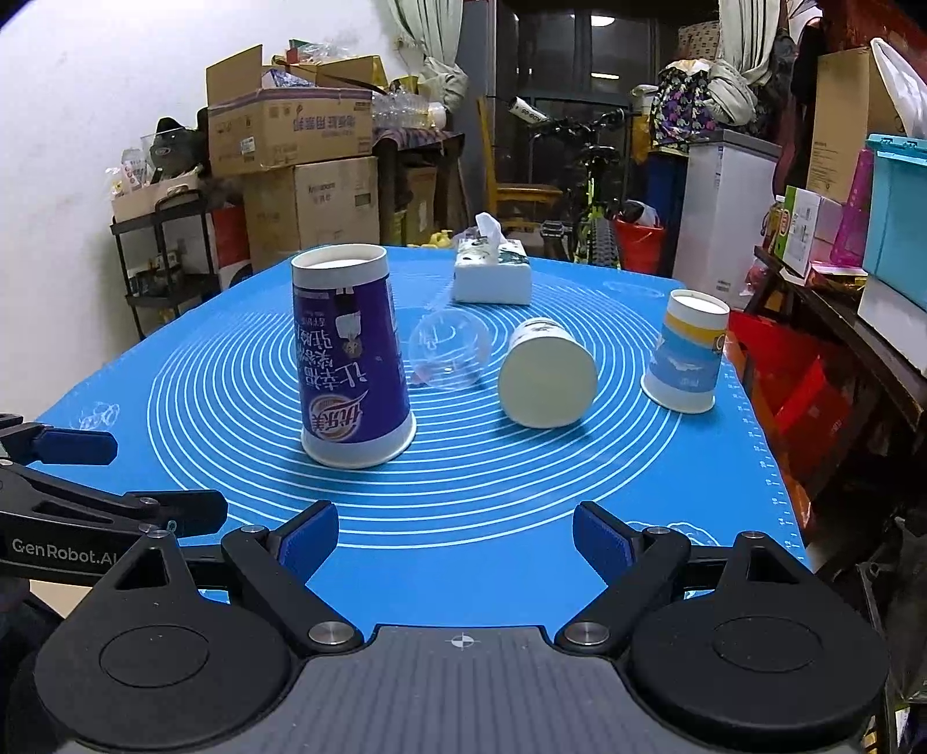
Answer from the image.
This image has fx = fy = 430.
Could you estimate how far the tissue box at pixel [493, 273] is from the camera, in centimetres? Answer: approx. 47.8 cm
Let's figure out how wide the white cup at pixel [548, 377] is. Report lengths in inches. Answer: approx. 2.7 in
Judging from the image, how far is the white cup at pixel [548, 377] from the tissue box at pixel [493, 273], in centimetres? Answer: approx. 23.8 cm
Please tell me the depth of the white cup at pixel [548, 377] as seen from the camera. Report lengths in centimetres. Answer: approx. 28.2 cm
